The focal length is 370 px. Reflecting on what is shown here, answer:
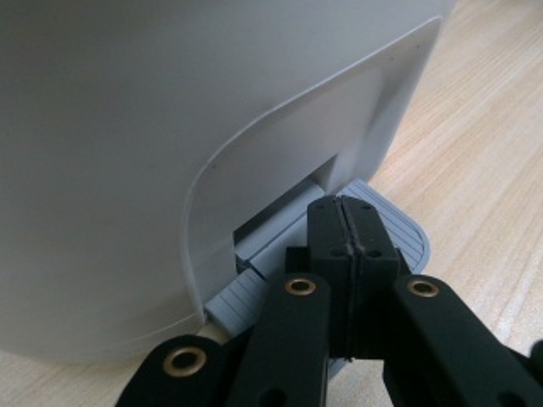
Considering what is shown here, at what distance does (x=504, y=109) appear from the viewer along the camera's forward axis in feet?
0.583

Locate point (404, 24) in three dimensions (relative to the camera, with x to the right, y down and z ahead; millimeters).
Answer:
(24, -32, 64)

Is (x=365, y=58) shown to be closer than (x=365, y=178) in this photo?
Yes

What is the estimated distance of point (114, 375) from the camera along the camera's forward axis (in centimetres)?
10.4

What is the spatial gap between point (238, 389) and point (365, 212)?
0.057m

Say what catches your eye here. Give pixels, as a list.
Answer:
- grey ribbed pedal (387, 223)

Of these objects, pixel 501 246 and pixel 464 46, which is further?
pixel 464 46

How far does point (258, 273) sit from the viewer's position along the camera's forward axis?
93mm

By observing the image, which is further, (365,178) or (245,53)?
(365,178)

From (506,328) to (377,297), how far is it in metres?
0.068

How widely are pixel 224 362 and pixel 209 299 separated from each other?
0.033 meters

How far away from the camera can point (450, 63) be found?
0.662 feet

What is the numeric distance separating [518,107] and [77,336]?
21.0cm

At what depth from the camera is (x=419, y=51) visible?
0.282ft

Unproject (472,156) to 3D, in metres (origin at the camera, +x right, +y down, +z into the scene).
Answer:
(0.090, -0.021, 0.157)

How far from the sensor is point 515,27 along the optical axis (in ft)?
0.755

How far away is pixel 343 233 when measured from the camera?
0.276 ft

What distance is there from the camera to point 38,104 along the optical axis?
0.037m
